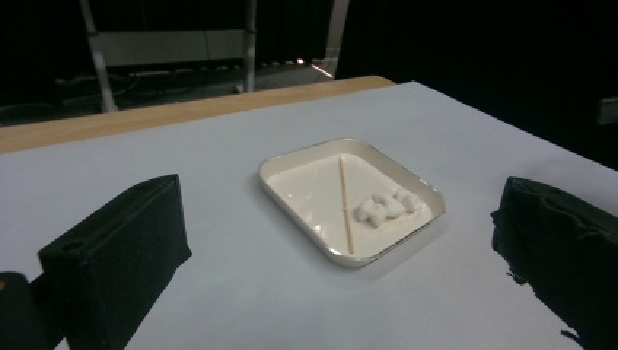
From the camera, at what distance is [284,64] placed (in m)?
2.51

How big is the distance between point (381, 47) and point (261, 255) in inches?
46.11

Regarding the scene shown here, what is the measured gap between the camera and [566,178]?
426 millimetres

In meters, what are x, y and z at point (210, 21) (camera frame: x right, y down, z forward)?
(-0.554, -0.868, 1.772)

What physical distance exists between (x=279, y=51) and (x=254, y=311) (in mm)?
2420

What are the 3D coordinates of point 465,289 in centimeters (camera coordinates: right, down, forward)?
(12.7, 9.2, 25.4)

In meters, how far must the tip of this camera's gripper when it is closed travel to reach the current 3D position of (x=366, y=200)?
0.20

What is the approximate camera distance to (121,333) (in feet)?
0.21

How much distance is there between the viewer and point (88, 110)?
158.7 cm

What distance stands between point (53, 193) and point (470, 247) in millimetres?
378

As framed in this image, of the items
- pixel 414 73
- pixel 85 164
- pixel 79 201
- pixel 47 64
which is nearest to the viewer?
pixel 79 201

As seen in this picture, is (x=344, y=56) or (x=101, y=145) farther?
(x=344, y=56)

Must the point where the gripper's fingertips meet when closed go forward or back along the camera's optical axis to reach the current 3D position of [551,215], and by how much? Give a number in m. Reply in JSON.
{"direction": "back", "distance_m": 0.045}

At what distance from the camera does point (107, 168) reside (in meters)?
0.31

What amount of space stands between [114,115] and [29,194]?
18.8 cm

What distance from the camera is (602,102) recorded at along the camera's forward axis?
1.051ft

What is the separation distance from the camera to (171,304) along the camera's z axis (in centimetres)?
21.1

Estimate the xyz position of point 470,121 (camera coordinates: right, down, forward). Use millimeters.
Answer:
(274, -91, 536)

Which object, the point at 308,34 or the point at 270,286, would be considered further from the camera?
the point at 308,34

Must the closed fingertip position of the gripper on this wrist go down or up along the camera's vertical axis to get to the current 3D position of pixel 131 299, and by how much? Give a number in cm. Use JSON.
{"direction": "down", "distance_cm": 1.9}

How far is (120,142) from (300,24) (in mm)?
2336

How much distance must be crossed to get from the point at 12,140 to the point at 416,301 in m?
0.46

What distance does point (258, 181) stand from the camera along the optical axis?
12.94 inches

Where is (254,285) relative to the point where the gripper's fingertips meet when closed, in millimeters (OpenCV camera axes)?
(-50, 73, 117)

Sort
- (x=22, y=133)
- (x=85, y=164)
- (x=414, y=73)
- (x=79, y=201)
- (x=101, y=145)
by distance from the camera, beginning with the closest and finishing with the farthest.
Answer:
(x=79, y=201)
(x=85, y=164)
(x=101, y=145)
(x=22, y=133)
(x=414, y=73)

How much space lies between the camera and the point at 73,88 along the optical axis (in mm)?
1709

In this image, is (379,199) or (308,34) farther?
(308,34)
